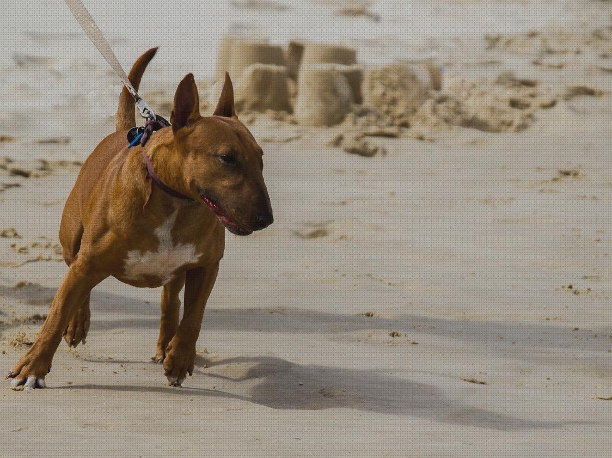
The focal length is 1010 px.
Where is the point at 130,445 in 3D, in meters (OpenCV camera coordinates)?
(-0.61, 0.75, 3.51)

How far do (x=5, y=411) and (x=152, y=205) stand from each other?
3.33 ft

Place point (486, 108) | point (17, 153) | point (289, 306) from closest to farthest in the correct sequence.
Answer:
point (289, 306) → point (17, 153) → point (486, 108)

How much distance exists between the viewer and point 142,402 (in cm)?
433

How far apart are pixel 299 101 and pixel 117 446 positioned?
36.5 feet

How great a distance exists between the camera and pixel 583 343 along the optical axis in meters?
6.15

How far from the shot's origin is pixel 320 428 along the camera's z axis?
401 centimetres

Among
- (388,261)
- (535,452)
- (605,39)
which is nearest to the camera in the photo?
(535,452)

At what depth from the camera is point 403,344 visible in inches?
234

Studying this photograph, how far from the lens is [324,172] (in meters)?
11.8

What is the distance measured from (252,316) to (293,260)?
1.69 m

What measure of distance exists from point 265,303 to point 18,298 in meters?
1.61

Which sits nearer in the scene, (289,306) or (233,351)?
(233,351)

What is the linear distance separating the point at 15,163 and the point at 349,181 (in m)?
3.73

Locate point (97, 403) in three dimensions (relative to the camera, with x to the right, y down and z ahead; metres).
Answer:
(-0.88, 0.73, 4.25)

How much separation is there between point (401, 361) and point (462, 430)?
1468mm

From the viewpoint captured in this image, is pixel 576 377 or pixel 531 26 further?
pixel 531 26

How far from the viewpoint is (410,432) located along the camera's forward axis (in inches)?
156

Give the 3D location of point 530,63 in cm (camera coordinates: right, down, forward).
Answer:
(410, -303, 1850)

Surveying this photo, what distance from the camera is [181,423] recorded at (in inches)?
156

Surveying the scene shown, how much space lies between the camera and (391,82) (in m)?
14.6

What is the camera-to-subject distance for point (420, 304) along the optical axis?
7043 millimetres
